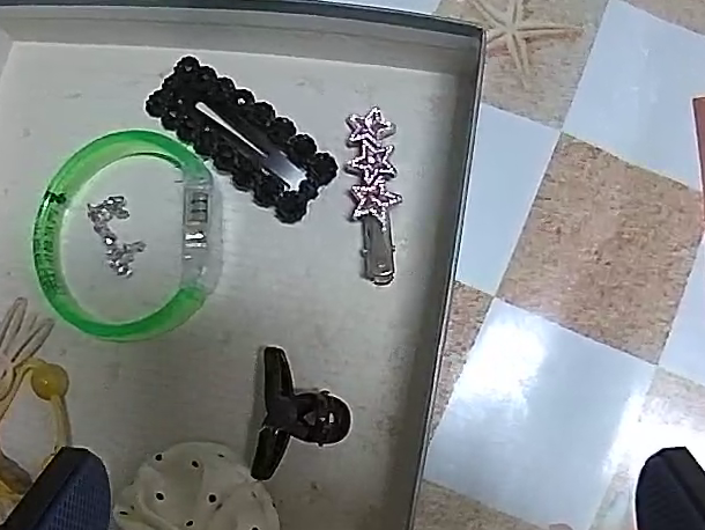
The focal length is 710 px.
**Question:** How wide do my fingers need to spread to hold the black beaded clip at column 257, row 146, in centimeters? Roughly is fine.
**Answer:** around 3 centimetres

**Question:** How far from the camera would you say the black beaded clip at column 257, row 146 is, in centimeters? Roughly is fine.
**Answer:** around 25 centimetres

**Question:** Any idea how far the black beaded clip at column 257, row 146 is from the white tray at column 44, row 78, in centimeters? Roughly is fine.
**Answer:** around 11 centimetres

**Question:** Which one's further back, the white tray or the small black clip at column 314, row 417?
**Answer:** the white tray

